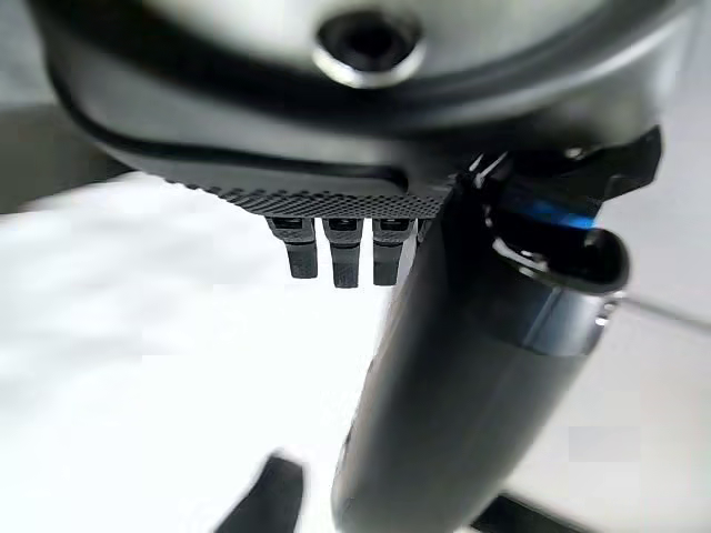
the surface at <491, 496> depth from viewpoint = 7 cm
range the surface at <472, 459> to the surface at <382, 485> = 2 cm
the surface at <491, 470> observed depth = 6 cm
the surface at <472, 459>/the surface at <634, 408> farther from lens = the surface at <634, 408>
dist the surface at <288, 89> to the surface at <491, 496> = 8 cm
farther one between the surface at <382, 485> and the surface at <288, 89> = the surface at <382, 485>
